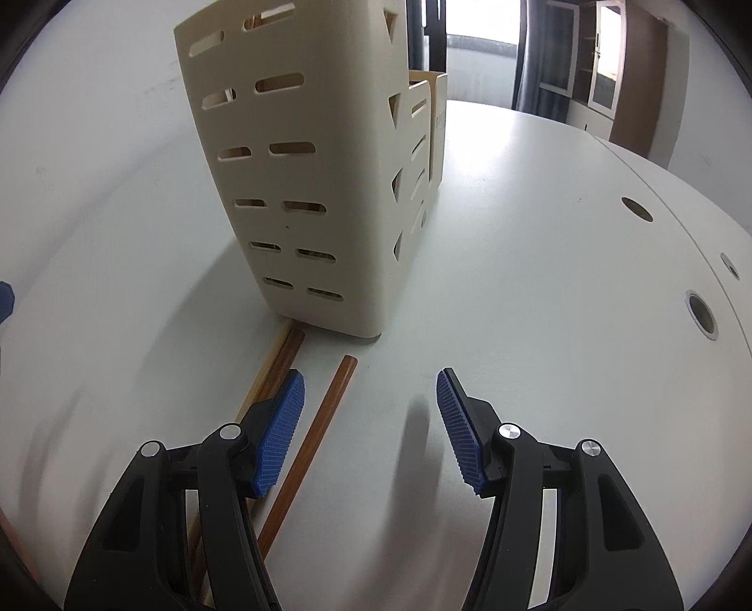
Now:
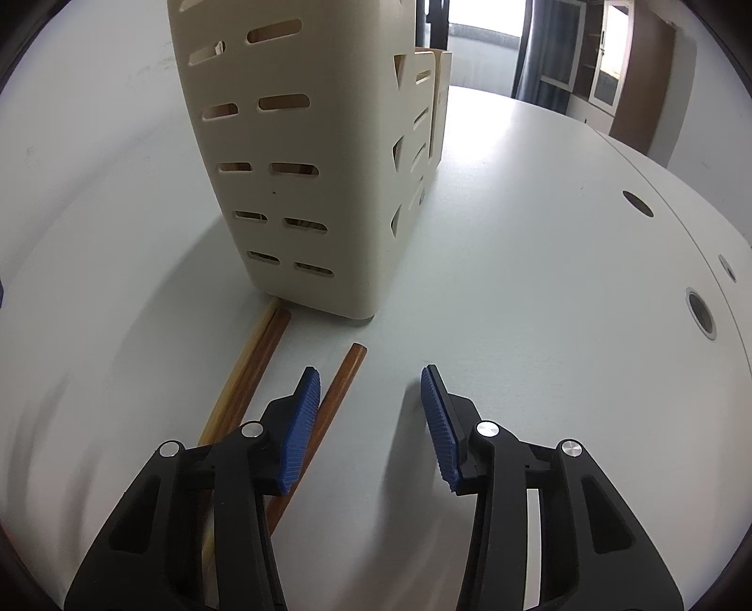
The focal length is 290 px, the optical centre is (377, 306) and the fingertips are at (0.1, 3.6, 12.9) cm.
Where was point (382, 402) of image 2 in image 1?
[390, 411]
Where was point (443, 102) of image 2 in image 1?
[441, 125]
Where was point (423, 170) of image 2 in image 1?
[423, 194]
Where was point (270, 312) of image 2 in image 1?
[285, 332]
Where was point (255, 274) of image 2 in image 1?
[270, 297]
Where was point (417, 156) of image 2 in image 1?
[417, 183]
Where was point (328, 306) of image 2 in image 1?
[339, 326]
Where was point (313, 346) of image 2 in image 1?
[325, 363]
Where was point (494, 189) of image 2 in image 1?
[495, 206]
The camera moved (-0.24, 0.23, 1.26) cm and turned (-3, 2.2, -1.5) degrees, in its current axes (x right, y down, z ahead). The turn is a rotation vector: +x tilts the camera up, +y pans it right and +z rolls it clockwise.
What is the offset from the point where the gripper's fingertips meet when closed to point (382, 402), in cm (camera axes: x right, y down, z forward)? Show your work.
In image 1: (390, 411)
Lens distortion: small
Corrected for the turn = (390, 411) rotated by (3, -2.2, 1.5) degrees = (376, 394)
Parallax in y = 394 − 402 = -8 px, too small to triangulate
Depth by eye ≈ 12.3 cm
Right of the camera = (x − centre x) × depth ÷ focal length = (382 − 377) × 12.3 ÷ 290 = 0.2 cm
Down from the camera = (y − centre y) × depth ÷ focal length = (402 − 306) × 12.3 ÷ 290 = 4.1 cm
From the fingertips = (right, down, depth) − fingertips = (0.2, 4.1, 12.3) − (0.1, 3.6, 12.9) = (0.1, 0.5, -0.6) cm
Between the fingers? yes
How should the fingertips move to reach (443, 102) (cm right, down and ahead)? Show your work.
In image 1: (441, 125)
Lens distortion: too large to triangulate
Depth by eye ≈ 17.6 cm
Right of the camera ≈ 5.0 cm
Down from the camera ≈ -15.6 cm
From the fingertips = (right, down, depth) − fingertips = (5.0, -15.6, 17.6) − (0.1, 3.6, 12.9) = (4.9, -19.2, 4.7) cm
Between the fingers? no
